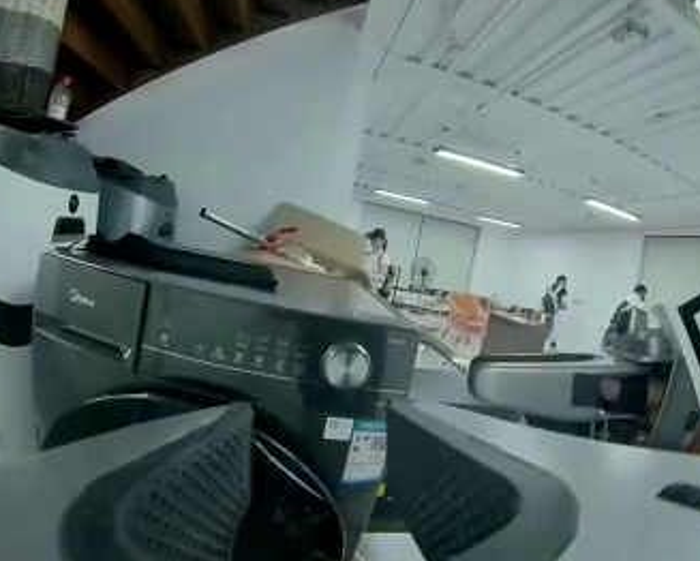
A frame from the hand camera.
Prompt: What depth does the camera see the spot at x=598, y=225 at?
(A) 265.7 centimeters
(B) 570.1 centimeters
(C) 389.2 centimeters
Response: B

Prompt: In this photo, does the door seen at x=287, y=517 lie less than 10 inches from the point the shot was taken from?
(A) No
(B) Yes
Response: A

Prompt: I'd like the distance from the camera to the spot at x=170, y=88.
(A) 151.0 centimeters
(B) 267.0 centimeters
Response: A

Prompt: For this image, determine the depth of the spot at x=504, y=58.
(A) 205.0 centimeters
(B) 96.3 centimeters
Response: A

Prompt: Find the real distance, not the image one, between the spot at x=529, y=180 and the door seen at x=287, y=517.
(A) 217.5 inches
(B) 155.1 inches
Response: A

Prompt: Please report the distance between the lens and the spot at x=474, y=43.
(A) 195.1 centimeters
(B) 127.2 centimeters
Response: A

